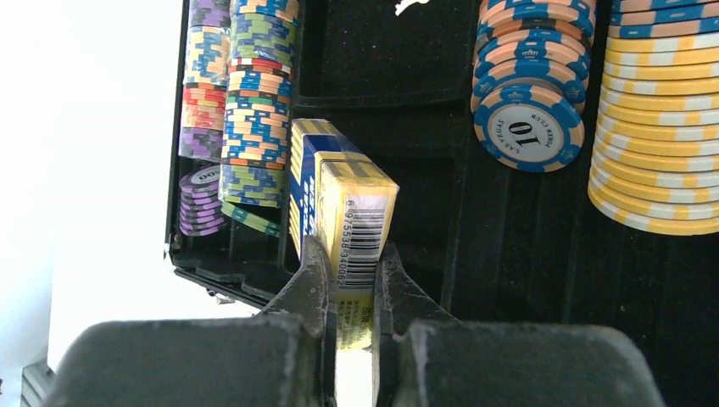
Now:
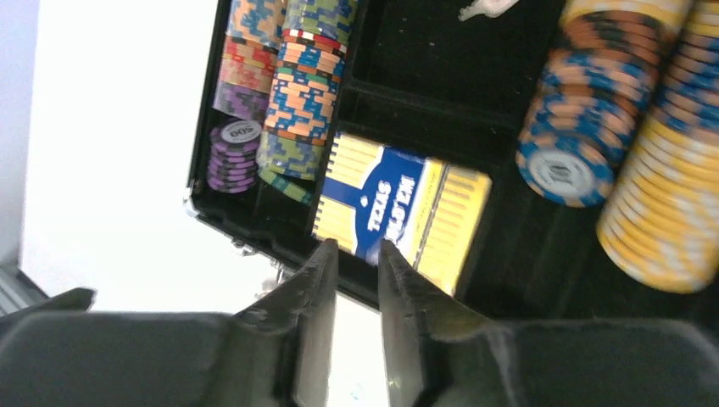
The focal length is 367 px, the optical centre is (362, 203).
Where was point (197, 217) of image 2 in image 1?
[176, 271]
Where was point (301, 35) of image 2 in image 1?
[240, 62]
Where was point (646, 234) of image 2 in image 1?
[637, 169]
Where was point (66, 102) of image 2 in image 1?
[82, 193]
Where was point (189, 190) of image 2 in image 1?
[168, 245]
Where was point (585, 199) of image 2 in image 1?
[561, 157]
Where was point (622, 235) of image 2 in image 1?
[609, 179]
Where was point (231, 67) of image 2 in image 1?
[186, 111]
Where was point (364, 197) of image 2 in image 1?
hidden
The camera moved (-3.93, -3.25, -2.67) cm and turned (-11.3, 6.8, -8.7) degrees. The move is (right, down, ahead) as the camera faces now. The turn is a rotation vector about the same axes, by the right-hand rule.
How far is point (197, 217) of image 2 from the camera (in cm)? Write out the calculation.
Match in image 1: (176, 271)
Lens distortion: small
Corrected for the turn = (176, 271) rotated by (11.3, -6.8, 8.7) degrees = (116, 166)
Shift in x = 116 - 197 = -81 px
Pixels from centre = 116 - 362 = -246 px
Depth = (focal length × move right - pixels from centre × move ahead) / shift = (367 × (-3.93) - (-246) × (-2.67)) / (-81) = (-1442.31 - 656.82) / (-81) = -2099.13 / (-81) = 25.9 cm
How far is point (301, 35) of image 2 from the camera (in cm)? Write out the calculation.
Match in image 1: (240, 62)
Lens distortion: small
Corrected for the turn = (240, 62) rotated by (11.3, -6.8, 8.7) degrees = (205, -63)
Shift in y = -63 - 35 = -98 px
Pixels from centre = -63 - 203 = -266 px
Depth = (focal length × move down - pixels from centre × move ahead) / shift = (367 × (-3.25) - (-266) × (-2.67)) / (-98) = (-1192.75 - 710.22) / (-98) = -1902.97 / (-98) = 19.4 cm
